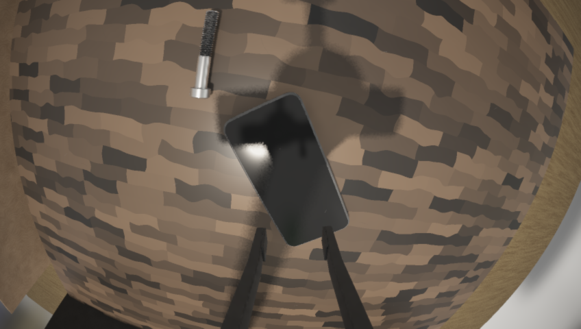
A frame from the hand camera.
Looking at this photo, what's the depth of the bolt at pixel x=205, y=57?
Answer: 17.3 cm
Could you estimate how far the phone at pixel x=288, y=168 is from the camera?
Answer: 22.1 cm
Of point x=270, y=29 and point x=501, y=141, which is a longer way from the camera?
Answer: point x=501, y=141
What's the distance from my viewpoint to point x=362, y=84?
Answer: 20.2 cm
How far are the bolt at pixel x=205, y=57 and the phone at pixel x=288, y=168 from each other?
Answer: 12.4 cm
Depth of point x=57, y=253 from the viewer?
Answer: 27.8 cm
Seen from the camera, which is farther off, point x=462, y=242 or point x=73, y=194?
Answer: point x=462, y=242
